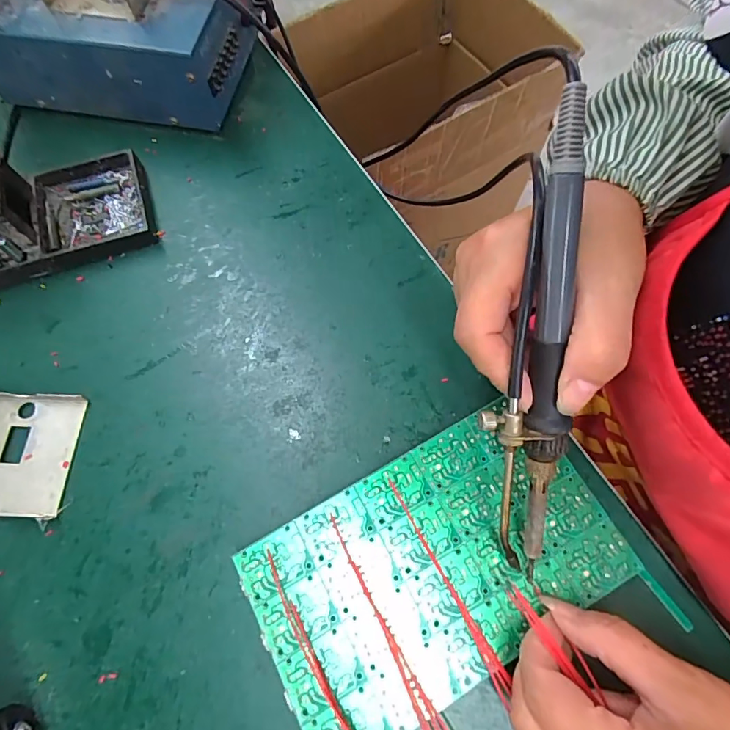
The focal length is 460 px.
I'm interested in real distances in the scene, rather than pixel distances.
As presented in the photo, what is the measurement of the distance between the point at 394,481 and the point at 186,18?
330 mm

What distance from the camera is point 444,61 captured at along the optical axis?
867 mm

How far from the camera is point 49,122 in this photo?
359 millimetres

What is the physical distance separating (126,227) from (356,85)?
26.65 inches

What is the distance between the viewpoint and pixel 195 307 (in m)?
0.301

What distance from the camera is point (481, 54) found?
0.888 metres

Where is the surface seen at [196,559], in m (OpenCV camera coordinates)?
(-0.091, 0.103, 0.255)

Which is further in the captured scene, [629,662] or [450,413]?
[450,413]

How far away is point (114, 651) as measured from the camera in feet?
0.796

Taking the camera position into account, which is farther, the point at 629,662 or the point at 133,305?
the point at 133,305

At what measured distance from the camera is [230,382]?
285 millimetres

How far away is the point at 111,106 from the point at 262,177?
133mm

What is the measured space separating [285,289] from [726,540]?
258 mm

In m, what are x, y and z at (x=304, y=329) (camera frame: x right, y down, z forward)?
(-0.039, -0.024, 0.295)

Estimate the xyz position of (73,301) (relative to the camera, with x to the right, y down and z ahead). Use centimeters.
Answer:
(-19.8, -4.4, 30.5)

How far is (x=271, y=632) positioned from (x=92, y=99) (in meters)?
0.384

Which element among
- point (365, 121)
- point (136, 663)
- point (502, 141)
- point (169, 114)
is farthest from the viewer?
point (365, 121)

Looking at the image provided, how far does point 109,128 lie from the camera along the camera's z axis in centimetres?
35.5

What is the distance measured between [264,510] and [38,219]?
0.833ft

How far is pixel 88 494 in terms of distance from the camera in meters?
0.266

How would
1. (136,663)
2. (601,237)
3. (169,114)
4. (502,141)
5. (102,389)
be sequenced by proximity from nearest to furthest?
(601,237)
(136,663)
(102,389)
(169,114)
(502,141)

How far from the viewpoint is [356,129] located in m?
0.933

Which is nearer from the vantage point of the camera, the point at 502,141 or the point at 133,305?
the point at 133,305
